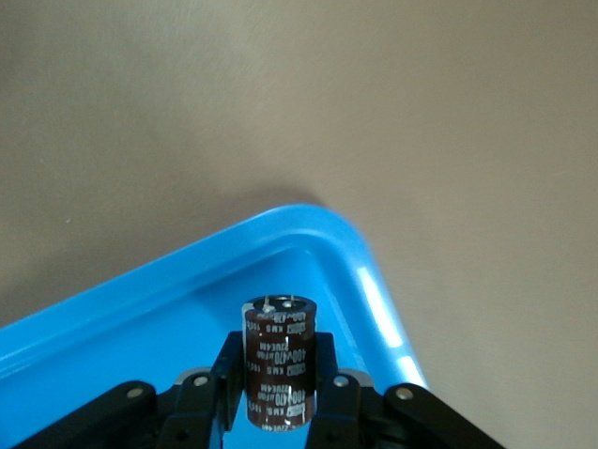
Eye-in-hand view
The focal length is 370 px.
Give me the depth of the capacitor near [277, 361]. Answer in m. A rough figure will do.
From the viewpoint of this photo, the capacitor near [277, 361] is 0.13 m away.

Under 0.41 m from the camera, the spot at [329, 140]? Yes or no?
Yes.

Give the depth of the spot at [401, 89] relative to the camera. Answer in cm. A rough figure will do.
In this image, the depth of the spot at [401, 89] is roughly 19 cm.

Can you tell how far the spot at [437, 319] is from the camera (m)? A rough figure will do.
In camera coordinates, the spot at [437, 319] has a depth of 0.21 m.

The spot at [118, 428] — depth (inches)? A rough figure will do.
In camera coordinates, the spot at [118, 428] has a depth of 4 in.

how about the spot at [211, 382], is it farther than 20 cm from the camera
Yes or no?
No.

